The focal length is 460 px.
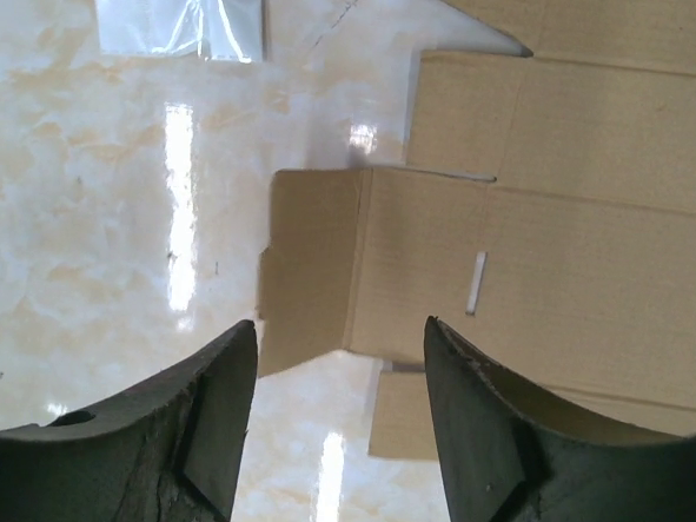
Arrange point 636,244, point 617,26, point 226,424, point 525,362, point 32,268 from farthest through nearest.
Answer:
point 32,268, point 525,362, point 636,244, point 617,26, point 226,424

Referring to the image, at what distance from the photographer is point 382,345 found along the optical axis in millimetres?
218

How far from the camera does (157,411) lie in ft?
0.246

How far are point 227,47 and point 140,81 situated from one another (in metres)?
0.044

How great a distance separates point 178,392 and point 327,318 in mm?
127

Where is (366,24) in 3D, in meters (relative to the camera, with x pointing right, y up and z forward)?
(0.007, 0.093, 0.181)

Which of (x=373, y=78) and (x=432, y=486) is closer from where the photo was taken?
(x=373, y=78)

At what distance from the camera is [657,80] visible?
0.173 meters

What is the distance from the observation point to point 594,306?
0.659ft

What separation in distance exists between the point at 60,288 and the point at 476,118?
21.7 cm

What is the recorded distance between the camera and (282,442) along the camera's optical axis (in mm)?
245

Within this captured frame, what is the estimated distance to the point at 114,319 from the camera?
23.7 cm

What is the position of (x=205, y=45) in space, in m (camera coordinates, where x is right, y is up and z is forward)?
(-0.059, 0.089, 0.190)

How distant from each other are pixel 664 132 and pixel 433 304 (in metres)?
0.115

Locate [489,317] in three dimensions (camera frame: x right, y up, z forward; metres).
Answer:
(0.064, -0.026, 0.208)

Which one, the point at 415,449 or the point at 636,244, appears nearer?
the point at 636,244

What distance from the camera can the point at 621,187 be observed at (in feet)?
0.610

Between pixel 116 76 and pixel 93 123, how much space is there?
0.024 m

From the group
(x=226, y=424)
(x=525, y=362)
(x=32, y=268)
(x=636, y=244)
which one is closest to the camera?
(x=226, y=424)

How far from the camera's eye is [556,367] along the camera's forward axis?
0.211 meters

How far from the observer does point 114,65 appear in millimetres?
199

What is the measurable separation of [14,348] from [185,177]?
0.473ft

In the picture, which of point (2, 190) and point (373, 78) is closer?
point (373, 78)
